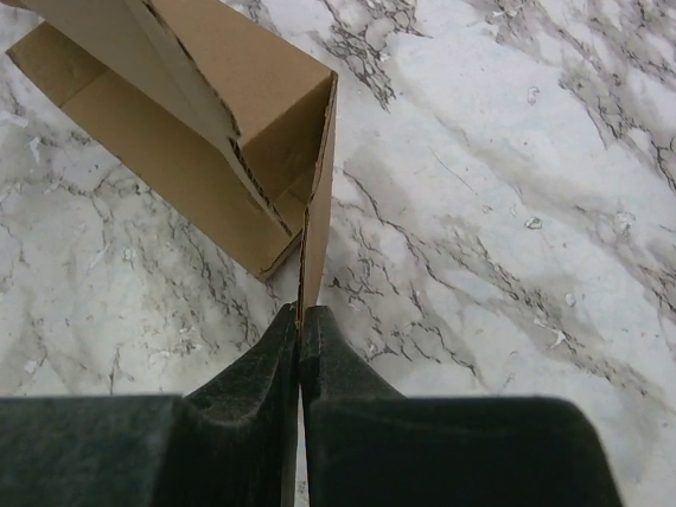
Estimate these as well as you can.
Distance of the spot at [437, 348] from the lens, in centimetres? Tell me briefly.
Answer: From the lens, the spot at [437, 348] is about 22.2 cm away.
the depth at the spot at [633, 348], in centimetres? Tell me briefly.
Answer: Measured from the camera, the spot at [633, 348] is 21.8 cm away.
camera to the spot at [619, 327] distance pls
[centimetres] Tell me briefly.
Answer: The camera is separated from the spot at [619, 327] by 22.1 cm.
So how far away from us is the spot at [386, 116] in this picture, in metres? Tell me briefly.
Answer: From the viewpoint of this photo, the spot at [386, 116] is 0.266 m away.
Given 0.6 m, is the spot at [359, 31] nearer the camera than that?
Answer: yep
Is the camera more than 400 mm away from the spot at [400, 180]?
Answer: nope
